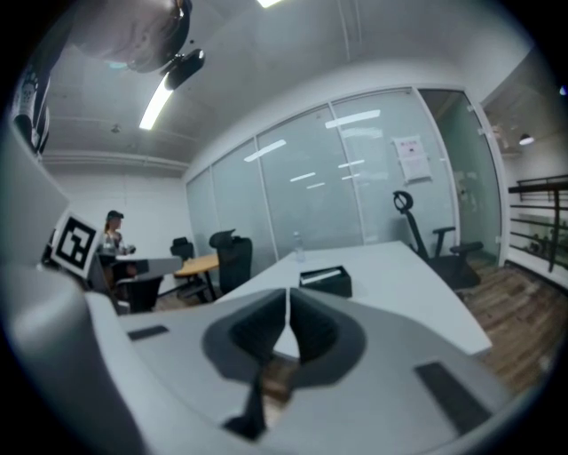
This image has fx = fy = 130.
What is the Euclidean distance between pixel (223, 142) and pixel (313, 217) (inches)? 84.0 in.
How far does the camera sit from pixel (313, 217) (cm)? 150.6 cm.
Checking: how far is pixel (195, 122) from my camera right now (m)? 2.224 m.
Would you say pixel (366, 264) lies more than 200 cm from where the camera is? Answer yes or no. No.
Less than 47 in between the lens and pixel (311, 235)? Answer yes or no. No.
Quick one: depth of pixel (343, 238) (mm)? 1384 mm.
